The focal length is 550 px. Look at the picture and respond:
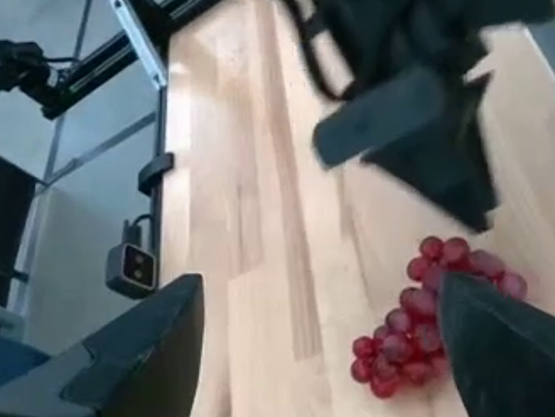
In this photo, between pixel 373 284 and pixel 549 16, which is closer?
pixel 549 16

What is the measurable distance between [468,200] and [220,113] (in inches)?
17.07

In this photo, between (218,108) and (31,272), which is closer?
(218,108)

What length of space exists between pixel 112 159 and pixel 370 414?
2279 millimetres

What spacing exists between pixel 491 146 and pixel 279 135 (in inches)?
9.00

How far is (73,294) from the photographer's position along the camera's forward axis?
84.96 inches

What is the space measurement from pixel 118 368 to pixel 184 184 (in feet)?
1.924

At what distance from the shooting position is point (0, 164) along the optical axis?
258.9 cm

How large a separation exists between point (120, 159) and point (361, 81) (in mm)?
2279

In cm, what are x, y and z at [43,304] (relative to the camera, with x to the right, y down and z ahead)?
(-98.3, 40.2, 226.2)

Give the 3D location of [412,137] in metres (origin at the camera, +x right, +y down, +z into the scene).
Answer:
(0.067, -0.036, 0.274)

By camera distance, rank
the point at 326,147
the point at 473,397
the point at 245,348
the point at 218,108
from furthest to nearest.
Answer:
the point at 218,108 > the point at 245,348 > the point at 326,147 > the point at 473,397

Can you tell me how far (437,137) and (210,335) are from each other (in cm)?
31.9

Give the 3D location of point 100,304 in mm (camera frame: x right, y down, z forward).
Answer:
(-661, 358, 2020)

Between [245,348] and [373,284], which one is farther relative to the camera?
[245,348]

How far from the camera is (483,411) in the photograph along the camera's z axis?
0.089 m

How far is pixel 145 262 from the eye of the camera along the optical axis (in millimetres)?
581

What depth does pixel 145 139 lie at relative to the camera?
2.381 metres

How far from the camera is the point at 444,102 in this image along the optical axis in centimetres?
21.7

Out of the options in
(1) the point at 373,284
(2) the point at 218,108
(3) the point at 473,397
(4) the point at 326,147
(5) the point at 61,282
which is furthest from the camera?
(5) the point at 61,282

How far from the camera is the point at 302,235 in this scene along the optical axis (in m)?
0.502

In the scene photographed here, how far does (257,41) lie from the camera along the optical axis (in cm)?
69.7

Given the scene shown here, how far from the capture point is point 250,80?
66.3 cm
